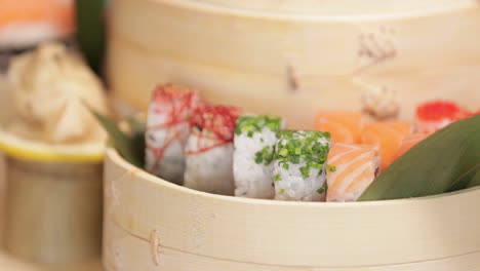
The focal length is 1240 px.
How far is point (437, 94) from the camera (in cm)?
71.4
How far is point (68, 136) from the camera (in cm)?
75.1
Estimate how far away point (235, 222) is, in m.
0.611
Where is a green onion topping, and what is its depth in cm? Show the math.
Pixel: (303, 150)
Edges: (275, 148), (328, 151)
Size in the image = √((328 − 275)² + (151 − 148)²) = 53 px
Physical size ≈ 2.7 cm
Depth = focal length × physical size / size in the image = 1240 × 2.7 / 53 = 63.2 cm
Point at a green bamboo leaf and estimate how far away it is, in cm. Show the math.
Pixel: (119, 140)
Edges: (91, 109), (142, 166)
Size in the image = √((142 − 91)² + (166 − 109)²) = 76 px
Physical size ≈ 4.2 cm
Depth = focal length × physical size / size in the image = 1240 × 4.2 / 76 = 68.5 cm
